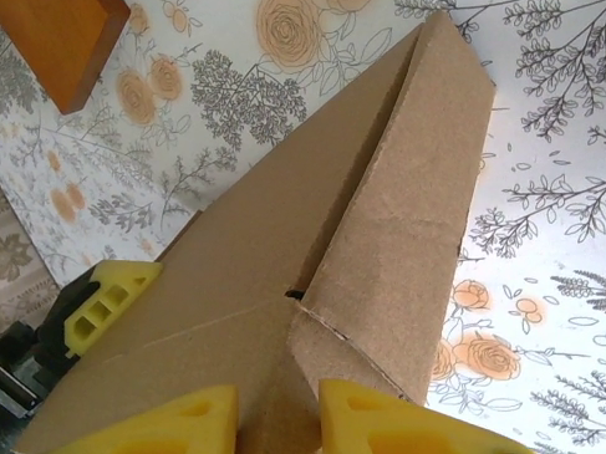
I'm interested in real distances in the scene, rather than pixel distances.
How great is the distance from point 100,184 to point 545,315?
35.8 cm

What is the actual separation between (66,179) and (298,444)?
0.442m

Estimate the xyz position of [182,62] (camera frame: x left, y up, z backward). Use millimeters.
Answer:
(74, 101, -292)

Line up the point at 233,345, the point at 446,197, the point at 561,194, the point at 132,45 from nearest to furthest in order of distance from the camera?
the point at 233,345, the point at 446,197, the point at 561,194, the point at 132,45

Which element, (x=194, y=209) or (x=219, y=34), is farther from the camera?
(x=194, y=209)

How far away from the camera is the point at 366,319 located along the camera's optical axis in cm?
11.5

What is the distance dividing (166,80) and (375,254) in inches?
9.27

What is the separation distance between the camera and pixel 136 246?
0.436 m

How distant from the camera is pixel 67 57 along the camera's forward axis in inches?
12.91

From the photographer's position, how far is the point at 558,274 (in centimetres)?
21.8

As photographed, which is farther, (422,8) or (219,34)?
(219,34)

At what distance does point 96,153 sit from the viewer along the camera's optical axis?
1.318 ft

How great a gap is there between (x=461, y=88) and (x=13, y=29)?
1.134 feet

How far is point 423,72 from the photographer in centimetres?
16.3

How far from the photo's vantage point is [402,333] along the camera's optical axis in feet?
0.401

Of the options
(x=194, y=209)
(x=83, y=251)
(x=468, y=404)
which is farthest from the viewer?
(x=83, y=251)

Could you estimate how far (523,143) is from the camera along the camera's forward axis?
0.201 m

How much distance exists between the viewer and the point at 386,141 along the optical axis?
141 millimetres

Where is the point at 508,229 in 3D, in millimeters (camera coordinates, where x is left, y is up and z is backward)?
(-91, -1, -222)

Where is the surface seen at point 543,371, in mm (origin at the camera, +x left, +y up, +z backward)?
(-118, -71, -246)

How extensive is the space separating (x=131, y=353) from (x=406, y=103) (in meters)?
0.131

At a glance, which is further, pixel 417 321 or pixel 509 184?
pixel 509 184

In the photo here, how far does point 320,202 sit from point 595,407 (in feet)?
0.631
